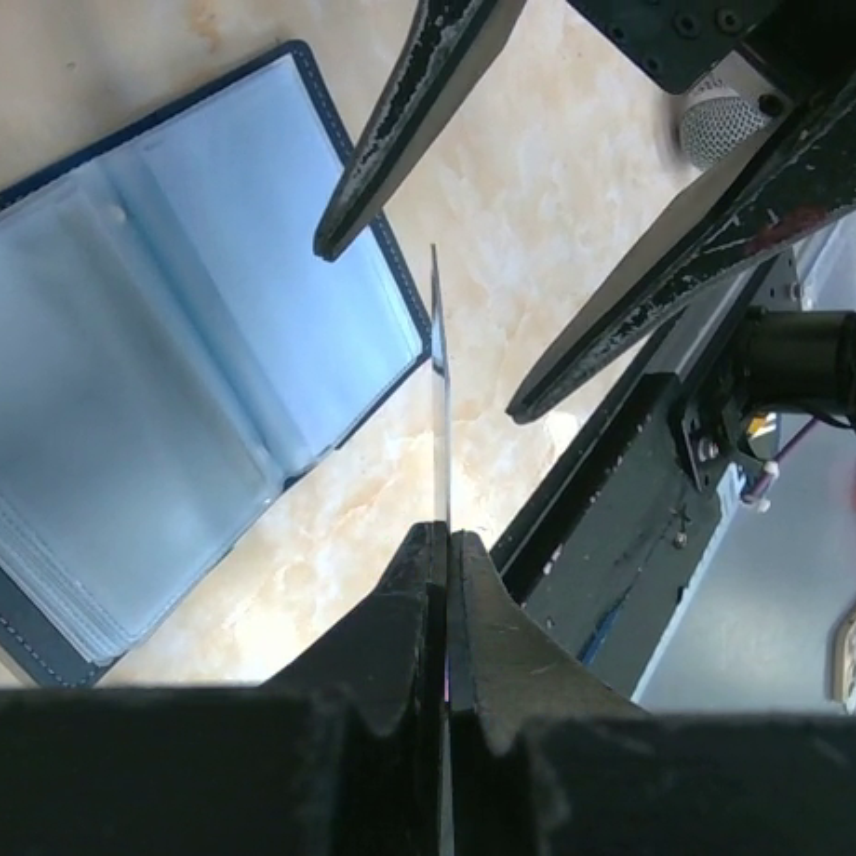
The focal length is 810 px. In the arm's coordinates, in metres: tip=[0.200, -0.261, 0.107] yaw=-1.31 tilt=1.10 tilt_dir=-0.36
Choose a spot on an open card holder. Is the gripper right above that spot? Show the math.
Open card holder: pixel (69, 391)
Spot straight below the gripper: (186, 507)
Offset right in the picture ≈ -0.030 m
Offset up in the picture ≈ 0.030 m
Picture right, in the arm's axes = (cos(yaw), sin(yaw)) = (cos(-1.31), sin(-1.31)) = (0.258, -0.966)
Picture up, in the arm's axes = (-sin(yaw), cos(yaw)) = (0.966, 0.258)
Move = offset right × picture right + offset up × picture up = -0.030 × (0.258, -0.966) + 0.030 × (0.966, 0.258) = (0.021, 0.037) m
Goal = tip + move = (0.200, -0.261) + (0.021, 0.037) = (0.221, -0.224) m
Distance to move = √(0.021² + 0.037²) = 0.043 m
Lined up (within 0.02 m)? 0.043 ≥ 0.02, so no
